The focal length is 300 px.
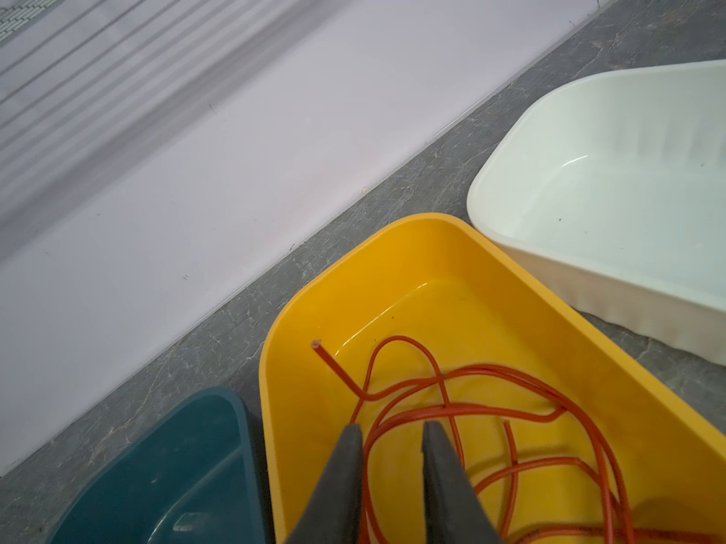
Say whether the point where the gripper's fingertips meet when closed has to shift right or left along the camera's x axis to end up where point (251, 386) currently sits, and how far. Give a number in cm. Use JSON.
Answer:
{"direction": "left", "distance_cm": 11.1}

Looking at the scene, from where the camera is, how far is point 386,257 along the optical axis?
0.786 feet

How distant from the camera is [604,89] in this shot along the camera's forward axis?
213mm

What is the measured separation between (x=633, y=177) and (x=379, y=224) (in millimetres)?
228

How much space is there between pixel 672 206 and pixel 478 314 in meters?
0.151

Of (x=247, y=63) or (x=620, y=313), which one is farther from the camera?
(x=247, y=63)

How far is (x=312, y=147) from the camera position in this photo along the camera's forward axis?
386mm

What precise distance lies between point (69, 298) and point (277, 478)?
372 millimetres

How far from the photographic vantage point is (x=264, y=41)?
1.047ft

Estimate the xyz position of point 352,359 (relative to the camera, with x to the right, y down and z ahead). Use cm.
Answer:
(-0.8, 6.6, 25.2)

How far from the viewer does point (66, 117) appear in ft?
0.986

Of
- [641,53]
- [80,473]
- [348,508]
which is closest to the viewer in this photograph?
[348,508]

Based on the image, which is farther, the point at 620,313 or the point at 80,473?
the point at 80,473

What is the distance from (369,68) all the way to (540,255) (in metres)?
0.313

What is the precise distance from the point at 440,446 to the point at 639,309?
134 mm

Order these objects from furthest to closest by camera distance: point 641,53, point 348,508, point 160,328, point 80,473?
1. point 160,328
2. point 80,473
3. point 641,53
4. point 348,508

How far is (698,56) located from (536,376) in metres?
0.337

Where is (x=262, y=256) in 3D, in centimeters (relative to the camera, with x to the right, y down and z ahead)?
(-13.6, -2.0, 43.2)

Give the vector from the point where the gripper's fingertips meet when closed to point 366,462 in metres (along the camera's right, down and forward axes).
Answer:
(-0.003, 0.064, 0.103)

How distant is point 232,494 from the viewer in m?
0.238

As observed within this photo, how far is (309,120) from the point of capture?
36.9 cm

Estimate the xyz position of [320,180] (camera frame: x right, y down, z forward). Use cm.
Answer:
(-5.5, -11.3, 40.9)

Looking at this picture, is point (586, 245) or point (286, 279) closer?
point (586, 245)

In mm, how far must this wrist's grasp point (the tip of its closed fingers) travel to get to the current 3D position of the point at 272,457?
98

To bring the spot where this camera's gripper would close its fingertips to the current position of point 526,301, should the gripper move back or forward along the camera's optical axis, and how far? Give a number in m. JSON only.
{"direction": "forward", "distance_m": 0.064}

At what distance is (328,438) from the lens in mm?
211

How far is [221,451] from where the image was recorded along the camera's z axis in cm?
25.2
